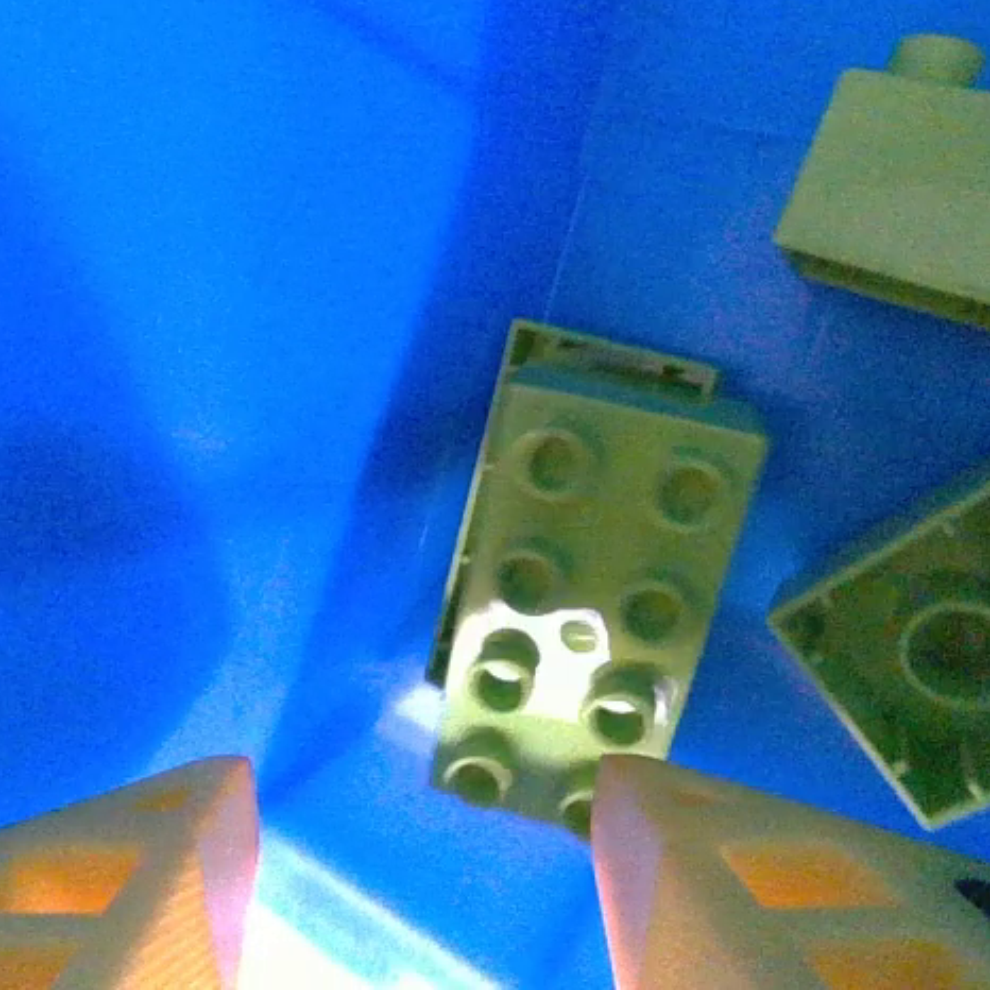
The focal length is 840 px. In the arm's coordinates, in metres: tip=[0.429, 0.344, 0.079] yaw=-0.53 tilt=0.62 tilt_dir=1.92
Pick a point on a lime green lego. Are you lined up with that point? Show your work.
Lime green lego: pixel (598, 587)
Going straight down, the gripper lands at: (515, 722)
Gap right in the picture ≈ 0.012 m
Gap up in the picture ≈ 0.020 m
Picture right, in the arm's axes = (cos(yaw), sin(yaw)) = (cos(-0.53), sin(-0.53)) = (0.863, -0.506)
Picture up, in the arm's axes = (-sin(yaw), cos(yaw)) = (0.506, 0.863)
Move = gap right * picture right + gap up * picture up = 0.012 * (0.863, -0.506) + 0.020 * (0.506, 0.863) = (0.020, 0.011) m
Goal = tip + move = (0.429, 0.344) + (0.020, 0.011) = (0.449, 0.355) m
Length of the move = sqrt(0.020^2 + 0.011^2) = 0.023 m
Lined up (within 0.02 m)? 0.023 >= 0.02, so no
